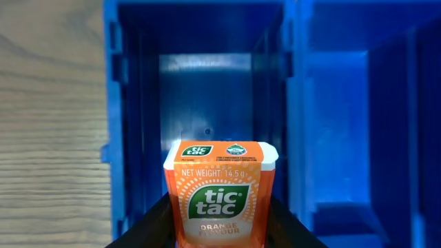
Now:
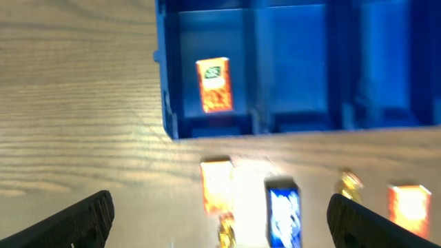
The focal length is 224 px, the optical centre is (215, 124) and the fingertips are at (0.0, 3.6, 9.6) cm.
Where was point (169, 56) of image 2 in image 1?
[130, 153]
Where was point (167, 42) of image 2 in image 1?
[126, 129]
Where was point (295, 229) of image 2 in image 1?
out of view
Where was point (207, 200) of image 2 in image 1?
out of view
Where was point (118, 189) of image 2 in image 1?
out of view
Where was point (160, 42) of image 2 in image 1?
[113, 131]
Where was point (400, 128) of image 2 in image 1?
out of view
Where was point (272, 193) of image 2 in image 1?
out of view
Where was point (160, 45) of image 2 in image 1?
[114, 137]
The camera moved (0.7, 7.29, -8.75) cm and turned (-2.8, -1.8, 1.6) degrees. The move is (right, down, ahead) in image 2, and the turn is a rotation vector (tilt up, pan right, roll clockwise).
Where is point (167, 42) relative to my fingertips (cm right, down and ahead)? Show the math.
Match in image 1: (126, 129)
Lens distortion: small
With the camera's turn undone = (126, 129) rotated by (2.8, 1.8, -1.6) degrees = (134, 120)
Disparity in y = 120 − 42 = 78 px
Pixels from centre = 120 − 124 = -4 px
Depth = (focal length × move down − pixels from centre × move ahead) / disparity = (224 × 7.29 − (-4) × (-8.75)) / 78 = (1632.96 − 35) / 78 = 1597.96 / 78 = 20.5 cm
Right of the camera = (x − centre x) × depth / focal length = (167 − 215) × 20.5 / 224 = -4.4 cm
Down from the camera = (y − centre y) × depth / focal length = (42 − 124) × 20.5 / 224 = -7.5 cm
Offset = (right, down, depth) − fingertips = (-4.4, -7.5, 20.5) − (0.0, 3.6, 9.6) = (-4.4, -11.1, 10.9) cm
Between the fingers? no
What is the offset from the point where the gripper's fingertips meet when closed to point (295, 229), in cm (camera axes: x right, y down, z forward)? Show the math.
Match in image 1: out of view, so can't triangulate
Depth ≈ 26.8 cm
Right of the camera = (x − centre x) × depth / focal length = (295 − 215) × 26.8 / 224 = 9.6 cm
Down from the camera = (y − centre y) × depth / focal length = (229 − 124) × 26.8 / 224 = 12.6 cm
Offset = (right, down, depth) − fingertips = (9.6, 12.6, 26.8) − (0.0, 3.6, 9.6) = (9.6, 9.0, 17.2) cm
Between the fingers? no
